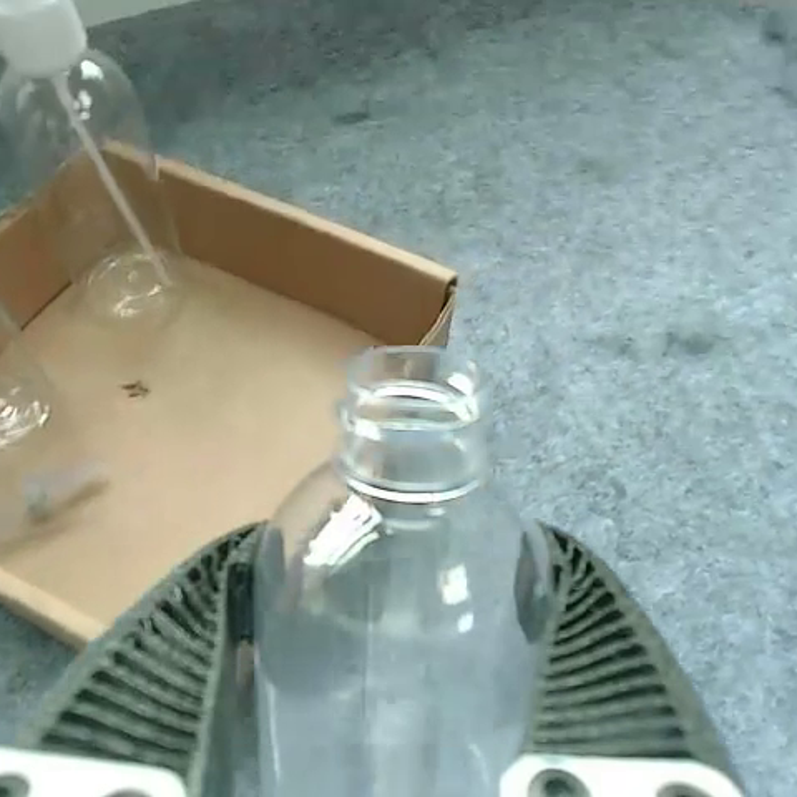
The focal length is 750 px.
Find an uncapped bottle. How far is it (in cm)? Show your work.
Location: (402, 500)
Edge pixels: (254, 572), (550, 572)
Apparent size = 550 - 254 = 296 px
Real size ≈ 4.4 cm
Distance = focal length * real size / apparent size = 750 * 4.4 / 296 = 11.1 cm
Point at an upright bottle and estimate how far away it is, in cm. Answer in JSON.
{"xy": [402, 450], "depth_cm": 10.7}
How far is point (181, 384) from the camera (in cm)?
28.1
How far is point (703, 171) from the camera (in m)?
0.36
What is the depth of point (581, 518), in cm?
25.3
